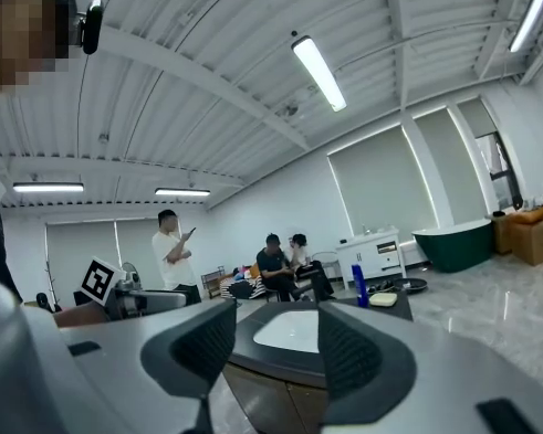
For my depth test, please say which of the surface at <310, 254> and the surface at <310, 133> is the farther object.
the surface at <310, 254>
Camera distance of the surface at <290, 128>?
approx. 2.62 metres
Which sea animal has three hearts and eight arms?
An octopus
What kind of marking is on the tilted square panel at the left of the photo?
A black and white square code
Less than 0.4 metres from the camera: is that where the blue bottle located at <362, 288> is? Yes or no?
no
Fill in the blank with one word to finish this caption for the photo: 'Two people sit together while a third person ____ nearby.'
stands
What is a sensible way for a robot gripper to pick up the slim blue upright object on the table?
Grip its sides gently
